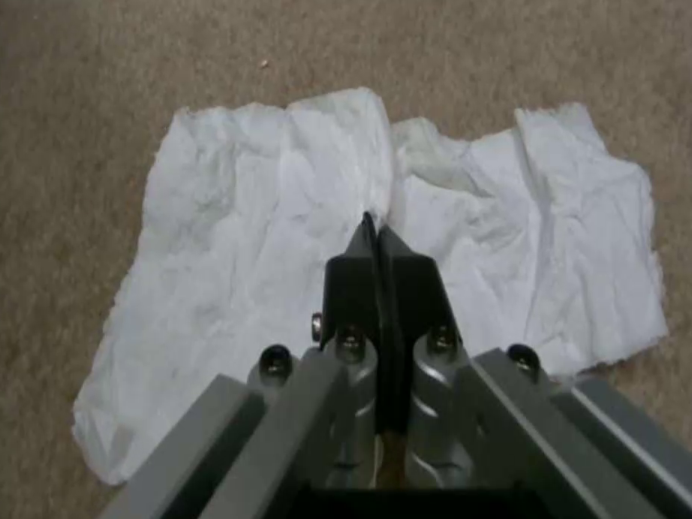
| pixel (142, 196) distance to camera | 0.16 meters |
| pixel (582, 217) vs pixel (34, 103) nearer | Pixel (582, 217) |
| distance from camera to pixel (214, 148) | 0.16 meters |
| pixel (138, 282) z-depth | 0.15 meters |
